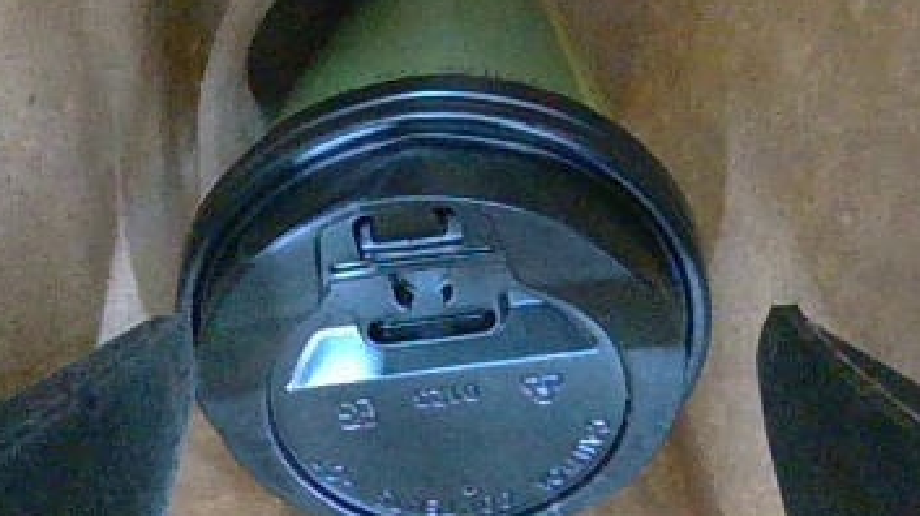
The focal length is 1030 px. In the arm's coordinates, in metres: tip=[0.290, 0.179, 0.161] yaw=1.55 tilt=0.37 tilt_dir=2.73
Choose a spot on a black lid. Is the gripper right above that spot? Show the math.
Black lid: at (446, 327)
Spot straight below the gripper: (476, 338)
Offset right in the image ≈ -0.004 m
Offset up in the image ≈ 0.002 m
Image right, in the arm's axes = (cos(yaw), sin(yaw)) = (cos(1.55), sin(1.55)) = (0.021, 1.000)
Image up, in the arm's axes = (-sin(yaw), cos(yaw)) = (-1.000, 0.021)
Move = offset right · image right + offset up · image up = -0.004 · (0.021, 1.000) + 0.002 · (-1.000, 0.021) = (-0.002, -0.004) m
Goal = tip + move = (0.290, 0.179) + (-0.002, -0.004) = (0.288, 0.175) m
Distance to move = √((-0.002)² + (-0.004)²) = 0.004 m
Lined up (within 0.02 m)? 0.004 < 0.02, so yes
